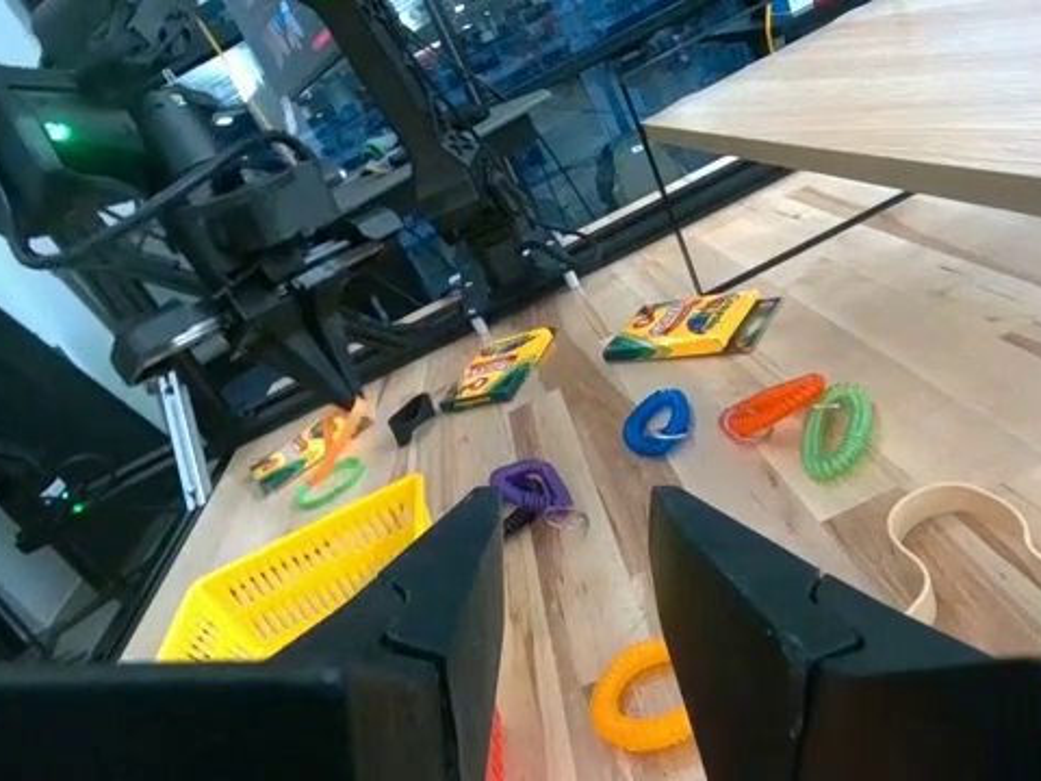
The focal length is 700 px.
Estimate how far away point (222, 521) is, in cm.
61.7
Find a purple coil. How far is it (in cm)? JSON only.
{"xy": [530, 484], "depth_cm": 42.1}
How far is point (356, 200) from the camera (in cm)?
43.5
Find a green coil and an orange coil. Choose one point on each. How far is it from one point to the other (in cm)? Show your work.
Green coil: pixel (827, 465), depth ≈ 32.8 cm
Orange coil: pixel (790, 398), depth ≈ 37.7 cm
Gap across the image ≈ 3.1 cm
Depth gap = 37.7 − 32.8 = 4.9 cm
Straight-line distance = √(gap across the image² + depth gap²) = √(3.1² + 4.9²) = 5.8 cm
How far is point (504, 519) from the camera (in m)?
0.404
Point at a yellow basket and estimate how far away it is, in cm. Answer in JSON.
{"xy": [259, 599], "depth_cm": 40.4}
